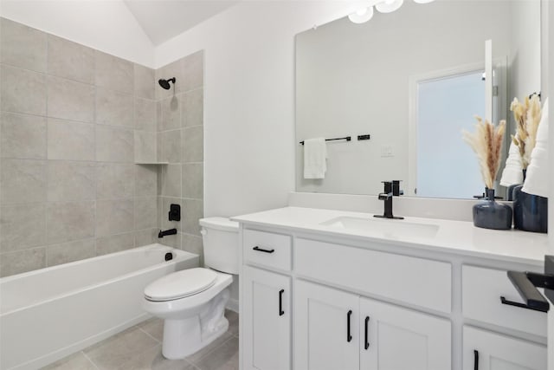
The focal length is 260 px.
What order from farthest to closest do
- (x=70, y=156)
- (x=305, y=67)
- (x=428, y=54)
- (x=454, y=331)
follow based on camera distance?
(x=70, y=156), (x=305, y=67), (x=428, y=54), (x=454, y=331)

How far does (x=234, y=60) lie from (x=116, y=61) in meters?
1.15

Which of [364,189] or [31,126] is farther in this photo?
[31,126]

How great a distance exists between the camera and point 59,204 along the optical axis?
2.00 m

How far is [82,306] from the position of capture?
65.3 inches

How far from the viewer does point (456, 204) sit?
1210mm

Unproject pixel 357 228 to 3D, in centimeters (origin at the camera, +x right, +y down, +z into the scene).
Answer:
(41, 22, 131)

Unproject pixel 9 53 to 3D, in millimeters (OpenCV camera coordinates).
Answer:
(-1823, -898, 1764)

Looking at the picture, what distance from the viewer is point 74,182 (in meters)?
2.08

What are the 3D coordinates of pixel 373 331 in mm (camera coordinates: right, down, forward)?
(342, 518, 916)

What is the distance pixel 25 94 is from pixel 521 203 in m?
2.91

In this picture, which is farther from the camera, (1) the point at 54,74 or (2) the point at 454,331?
(1) the point at 54,74

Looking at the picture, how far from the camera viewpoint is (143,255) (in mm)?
2424

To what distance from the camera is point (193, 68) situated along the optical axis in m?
2.29

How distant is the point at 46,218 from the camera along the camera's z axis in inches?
76.4

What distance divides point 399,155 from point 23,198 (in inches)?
98.7

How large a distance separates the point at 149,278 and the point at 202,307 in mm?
655

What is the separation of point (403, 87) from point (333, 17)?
634 millimetres

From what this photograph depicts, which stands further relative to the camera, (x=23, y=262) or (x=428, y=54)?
(x=23, y=262)

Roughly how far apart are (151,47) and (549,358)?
3.23 meters

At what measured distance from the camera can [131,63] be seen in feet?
7.95

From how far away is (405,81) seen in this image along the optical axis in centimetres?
135

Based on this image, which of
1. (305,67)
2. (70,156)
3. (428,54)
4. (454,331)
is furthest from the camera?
(70,156)
